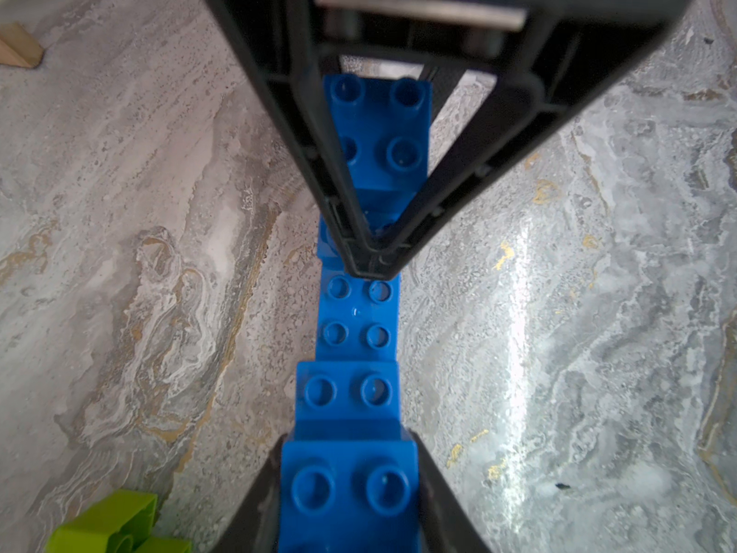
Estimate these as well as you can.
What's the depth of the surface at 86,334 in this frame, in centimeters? 14.9 centimeters
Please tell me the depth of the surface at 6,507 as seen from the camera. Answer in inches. 5.3 inches
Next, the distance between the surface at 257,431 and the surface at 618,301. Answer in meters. 0.195 meters
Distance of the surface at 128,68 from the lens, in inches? 6.9 inches
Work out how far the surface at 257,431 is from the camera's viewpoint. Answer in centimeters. 14.8 centimeters
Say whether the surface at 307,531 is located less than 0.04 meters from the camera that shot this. no
